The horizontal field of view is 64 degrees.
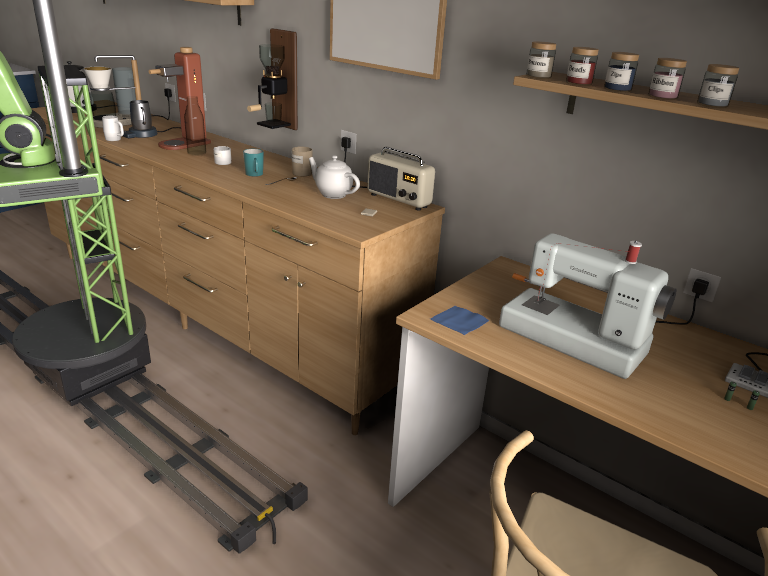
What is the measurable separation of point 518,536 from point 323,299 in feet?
3.914

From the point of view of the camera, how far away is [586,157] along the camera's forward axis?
1857mm

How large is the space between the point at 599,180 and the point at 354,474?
4.285 ft

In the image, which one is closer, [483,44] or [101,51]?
[483,44]

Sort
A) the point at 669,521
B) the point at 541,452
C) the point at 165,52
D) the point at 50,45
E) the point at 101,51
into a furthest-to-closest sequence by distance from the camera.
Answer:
the point at 101,51, the point at 165,52, the point at 541,452, the point at 669,521, the point at 50,45

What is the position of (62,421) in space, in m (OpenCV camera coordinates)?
(-1.246, 0.517, 2.375)

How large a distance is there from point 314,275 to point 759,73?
141.2 centimetres

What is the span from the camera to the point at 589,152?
1846mm

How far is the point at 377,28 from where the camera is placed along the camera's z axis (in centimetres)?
215.7

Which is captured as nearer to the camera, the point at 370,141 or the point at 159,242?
the point at 370,141

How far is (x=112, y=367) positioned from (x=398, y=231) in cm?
131.8

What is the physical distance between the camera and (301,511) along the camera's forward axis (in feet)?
6.739

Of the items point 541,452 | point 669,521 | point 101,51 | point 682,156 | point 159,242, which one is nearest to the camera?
point 682,156

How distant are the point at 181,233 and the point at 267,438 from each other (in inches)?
37.22

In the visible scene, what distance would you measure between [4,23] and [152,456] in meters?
3.429

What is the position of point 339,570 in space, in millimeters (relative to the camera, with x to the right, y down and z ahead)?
(-135, 859, 1863)

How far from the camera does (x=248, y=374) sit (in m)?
2.710

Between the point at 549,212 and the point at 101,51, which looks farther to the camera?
the point at 101,51

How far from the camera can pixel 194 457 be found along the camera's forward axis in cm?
220.7

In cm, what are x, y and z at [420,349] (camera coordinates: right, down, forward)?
(11.1, 18.6, 185.6)

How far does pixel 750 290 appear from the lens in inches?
66.45

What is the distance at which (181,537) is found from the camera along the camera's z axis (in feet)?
6.350

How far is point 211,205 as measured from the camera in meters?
2.399
